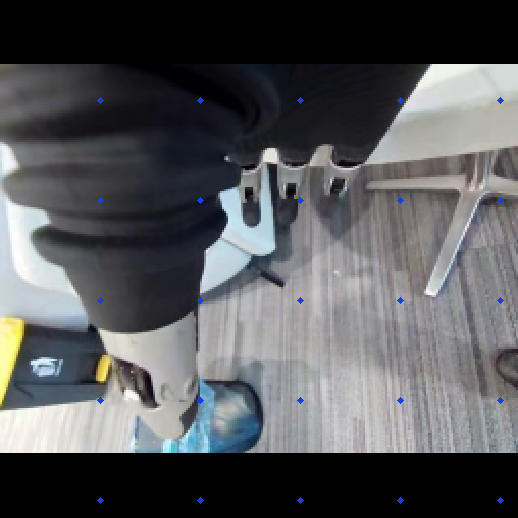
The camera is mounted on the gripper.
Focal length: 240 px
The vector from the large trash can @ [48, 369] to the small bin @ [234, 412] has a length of 90.5cm.
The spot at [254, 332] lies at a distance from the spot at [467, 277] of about 53.5cm.
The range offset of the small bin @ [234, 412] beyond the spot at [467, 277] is 10.5cm.
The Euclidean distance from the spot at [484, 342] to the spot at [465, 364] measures 5.7cm.
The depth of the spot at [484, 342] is 46.9cm.
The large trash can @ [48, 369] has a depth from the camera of 100.7cm.
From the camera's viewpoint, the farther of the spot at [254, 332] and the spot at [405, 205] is the spot at [254, 332].
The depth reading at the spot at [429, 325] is 52.5cm.
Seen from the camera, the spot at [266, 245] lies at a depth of 71.9cm.
